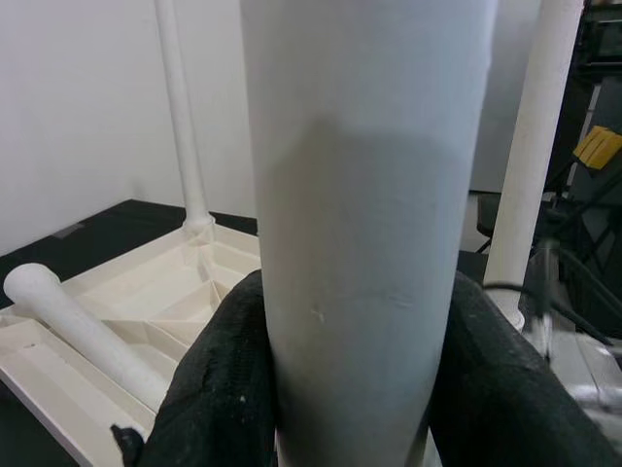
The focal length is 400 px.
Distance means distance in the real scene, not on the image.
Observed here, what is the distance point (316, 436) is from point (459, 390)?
2.5 cm

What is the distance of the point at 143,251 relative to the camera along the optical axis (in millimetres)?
599

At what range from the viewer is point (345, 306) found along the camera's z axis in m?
0.056

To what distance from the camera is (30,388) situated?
1.297 feet

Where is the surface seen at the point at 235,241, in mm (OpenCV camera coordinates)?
(-132, 17, 638)

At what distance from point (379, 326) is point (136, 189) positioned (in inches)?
37.66

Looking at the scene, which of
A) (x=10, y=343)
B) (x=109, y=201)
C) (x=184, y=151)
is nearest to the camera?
(x=10, y=343)

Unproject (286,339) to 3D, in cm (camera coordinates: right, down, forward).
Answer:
(-0.5, 1.7, 6.2)

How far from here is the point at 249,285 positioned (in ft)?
0.257

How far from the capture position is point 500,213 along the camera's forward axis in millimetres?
421

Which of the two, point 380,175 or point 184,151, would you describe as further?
point 184,151

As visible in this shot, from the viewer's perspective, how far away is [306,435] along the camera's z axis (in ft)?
0.223

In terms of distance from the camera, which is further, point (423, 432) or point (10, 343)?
point (10, 343)

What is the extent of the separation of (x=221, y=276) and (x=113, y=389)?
0.217m

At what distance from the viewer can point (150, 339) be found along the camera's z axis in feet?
1.502

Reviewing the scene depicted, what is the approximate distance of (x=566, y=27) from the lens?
33.1 cm

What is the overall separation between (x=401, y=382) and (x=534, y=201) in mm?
400

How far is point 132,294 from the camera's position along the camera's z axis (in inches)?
21.05

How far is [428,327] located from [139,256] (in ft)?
1.984

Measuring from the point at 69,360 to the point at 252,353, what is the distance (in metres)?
0.458

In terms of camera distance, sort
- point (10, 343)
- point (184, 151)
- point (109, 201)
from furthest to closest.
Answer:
point (109, 201), point (184, 151), point (10, 343)

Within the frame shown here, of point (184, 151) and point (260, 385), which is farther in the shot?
point (184, 151)

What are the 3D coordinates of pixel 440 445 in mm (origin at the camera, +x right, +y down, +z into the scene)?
(21, 37, 68)
